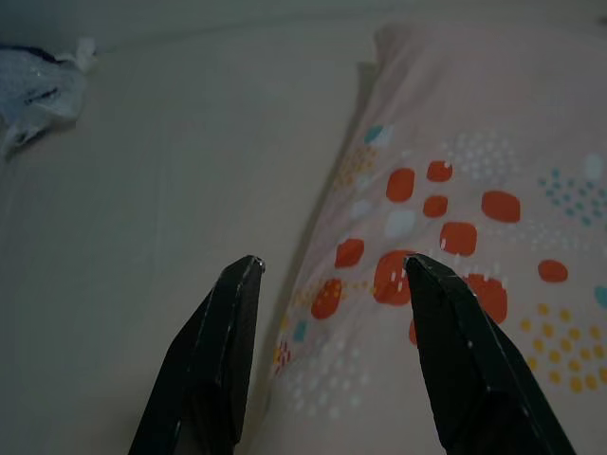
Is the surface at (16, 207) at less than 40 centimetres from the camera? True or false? False.
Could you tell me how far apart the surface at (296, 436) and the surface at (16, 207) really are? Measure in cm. 57.7
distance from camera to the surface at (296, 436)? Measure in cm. 25.3
